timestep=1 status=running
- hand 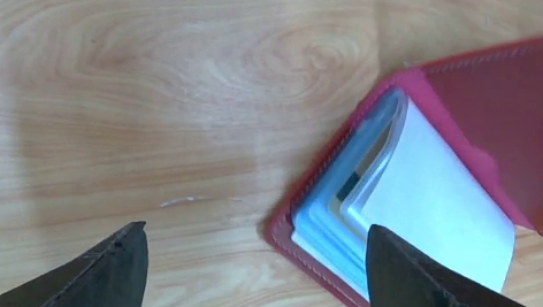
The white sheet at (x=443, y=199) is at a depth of 20.6 cm.
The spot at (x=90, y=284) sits 9.6 cm from the camera.
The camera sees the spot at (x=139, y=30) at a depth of 17.2 cm.
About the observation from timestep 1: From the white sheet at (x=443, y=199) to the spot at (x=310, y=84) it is 7.3 cm.
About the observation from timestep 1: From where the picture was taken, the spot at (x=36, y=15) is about 15.9 cm away.
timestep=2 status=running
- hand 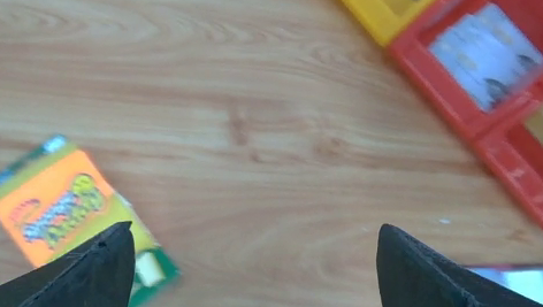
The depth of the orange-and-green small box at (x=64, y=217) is 32.9 cm.
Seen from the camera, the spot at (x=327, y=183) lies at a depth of 45.2 cm.
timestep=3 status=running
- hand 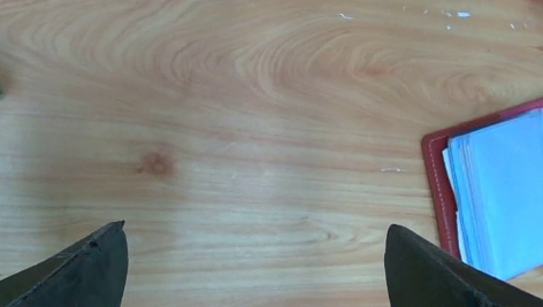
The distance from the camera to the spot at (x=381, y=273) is 28.3 cm.
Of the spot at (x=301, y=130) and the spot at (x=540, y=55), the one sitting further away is the spot at (x=540, y=55).
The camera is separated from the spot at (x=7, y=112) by 21.0 cm.
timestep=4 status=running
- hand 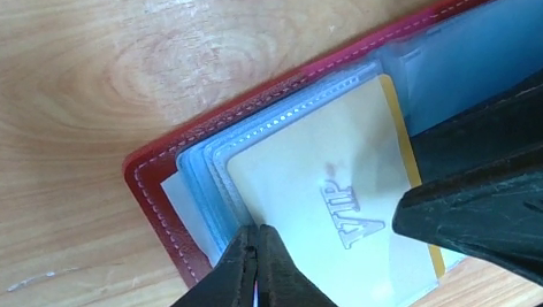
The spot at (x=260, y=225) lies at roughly 14.3 cm from the camera.
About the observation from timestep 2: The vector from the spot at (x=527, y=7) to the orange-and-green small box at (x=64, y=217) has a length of 50.0 cm.
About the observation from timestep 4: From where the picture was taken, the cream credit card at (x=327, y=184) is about 14.9 cm away.
